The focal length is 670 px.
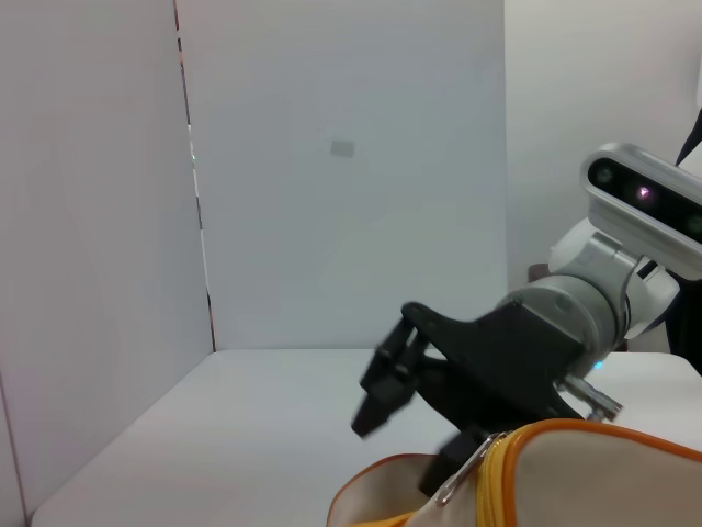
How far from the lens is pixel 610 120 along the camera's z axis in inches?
91.02

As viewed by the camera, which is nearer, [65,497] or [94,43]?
[65,497]

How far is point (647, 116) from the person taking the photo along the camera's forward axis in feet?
7.512

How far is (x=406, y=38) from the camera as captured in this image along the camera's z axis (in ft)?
2.575

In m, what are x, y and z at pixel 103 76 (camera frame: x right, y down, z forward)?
(-0.238, -0.189, 0.668)

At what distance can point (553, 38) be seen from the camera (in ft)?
7.500

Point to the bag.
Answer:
[592, 473]

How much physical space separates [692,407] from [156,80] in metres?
0.665

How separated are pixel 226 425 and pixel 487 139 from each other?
0.441 meters

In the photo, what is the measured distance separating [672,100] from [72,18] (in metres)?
2.154

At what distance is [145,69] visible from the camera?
2.470 ft

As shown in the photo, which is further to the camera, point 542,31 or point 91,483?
point 542,31

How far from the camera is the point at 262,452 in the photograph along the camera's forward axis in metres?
0.617

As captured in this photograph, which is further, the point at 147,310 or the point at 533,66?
the point at 533,66

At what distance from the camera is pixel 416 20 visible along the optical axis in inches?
30.66

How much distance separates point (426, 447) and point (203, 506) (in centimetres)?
19.9

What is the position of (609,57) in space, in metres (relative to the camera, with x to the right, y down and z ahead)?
(0.892, -0.703, 2.268)

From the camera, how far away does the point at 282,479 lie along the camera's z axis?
0.568m
